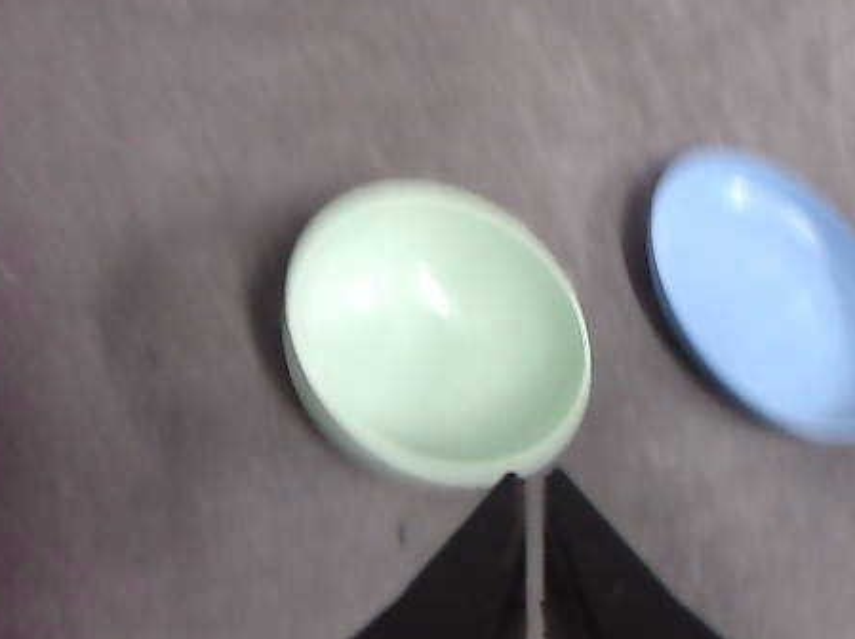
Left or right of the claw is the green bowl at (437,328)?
Left
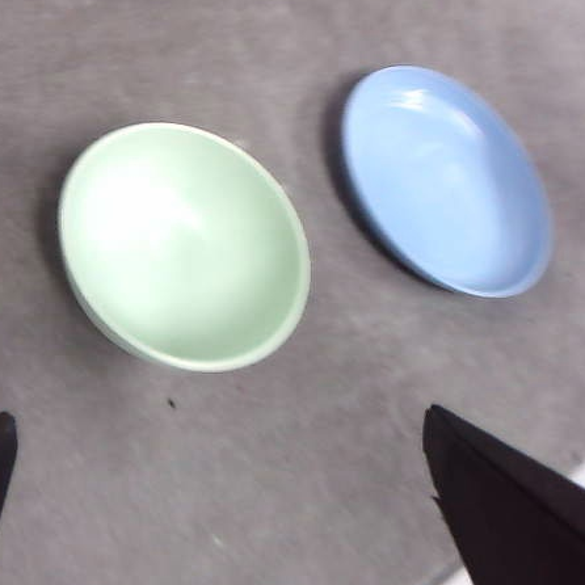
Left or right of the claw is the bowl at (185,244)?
Left
